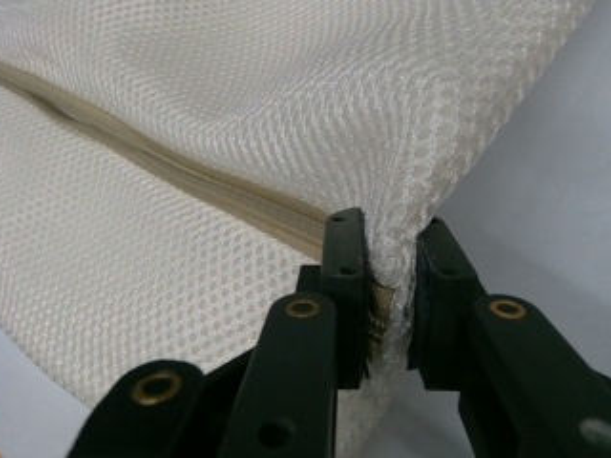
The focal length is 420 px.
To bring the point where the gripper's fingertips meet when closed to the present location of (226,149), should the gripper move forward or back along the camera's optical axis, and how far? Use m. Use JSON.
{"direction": "forward", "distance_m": 0.039}

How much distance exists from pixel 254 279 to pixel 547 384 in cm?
8.7

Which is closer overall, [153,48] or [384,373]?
[384,373]

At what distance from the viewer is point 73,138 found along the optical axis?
0.20m

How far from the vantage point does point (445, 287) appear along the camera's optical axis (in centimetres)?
7.2

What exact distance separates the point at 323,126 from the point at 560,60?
0.271 ft

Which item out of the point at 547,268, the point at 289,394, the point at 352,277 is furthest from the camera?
the point at 547,268

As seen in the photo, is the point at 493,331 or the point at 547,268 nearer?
the point at 493,331

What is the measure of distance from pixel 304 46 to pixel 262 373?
14.3 cm

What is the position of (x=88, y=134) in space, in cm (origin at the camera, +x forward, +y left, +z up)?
(19.6, 9.7, 4.3)

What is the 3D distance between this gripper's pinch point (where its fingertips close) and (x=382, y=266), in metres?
0.02

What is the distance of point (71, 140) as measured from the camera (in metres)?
0.20

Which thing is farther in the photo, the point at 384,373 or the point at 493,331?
the point at 384,373

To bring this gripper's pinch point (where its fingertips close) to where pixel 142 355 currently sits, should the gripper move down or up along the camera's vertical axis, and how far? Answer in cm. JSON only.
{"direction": "down", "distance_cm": 3.3}

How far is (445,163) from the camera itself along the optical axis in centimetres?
9.0

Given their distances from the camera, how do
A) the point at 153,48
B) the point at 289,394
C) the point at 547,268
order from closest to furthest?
1. the point at 289,394
2. the point at 547,268
3. the point at 153,48

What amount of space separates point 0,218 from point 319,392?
19.8 centimetres

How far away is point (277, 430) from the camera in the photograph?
49 mm

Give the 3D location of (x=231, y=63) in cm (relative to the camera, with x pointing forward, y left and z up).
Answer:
(17.4, 3.0, 6.8)

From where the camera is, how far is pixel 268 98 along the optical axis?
5.94 inches

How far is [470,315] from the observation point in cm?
6.7

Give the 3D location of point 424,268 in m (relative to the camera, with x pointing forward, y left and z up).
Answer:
(0.079, -0.023, -0.008)

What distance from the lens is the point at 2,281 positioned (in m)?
0.18

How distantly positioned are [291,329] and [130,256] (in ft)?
0.38

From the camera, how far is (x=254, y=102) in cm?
15.7

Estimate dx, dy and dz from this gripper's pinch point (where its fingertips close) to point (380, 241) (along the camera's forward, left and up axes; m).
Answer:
(-0.021, 0.003, 0.004)

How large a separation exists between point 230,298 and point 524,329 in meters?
0.09
